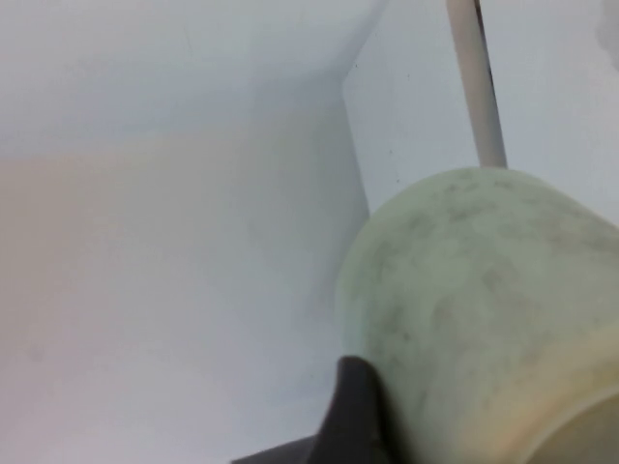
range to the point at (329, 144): 1.4m
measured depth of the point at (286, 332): 1.4m
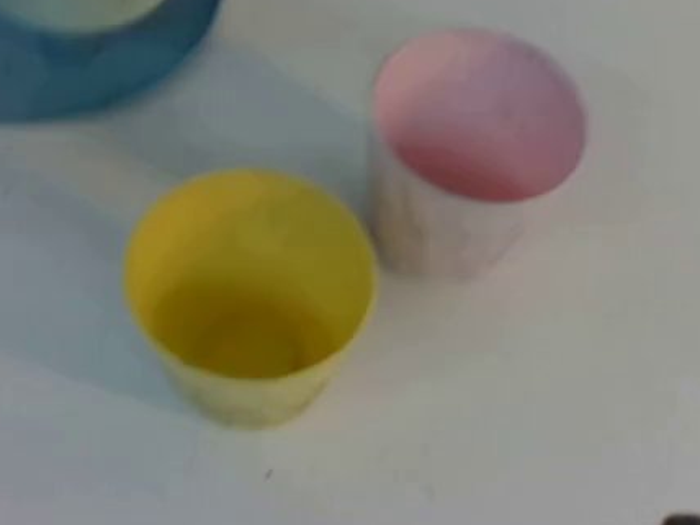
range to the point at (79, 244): 0.4m
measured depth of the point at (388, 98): 0.4m
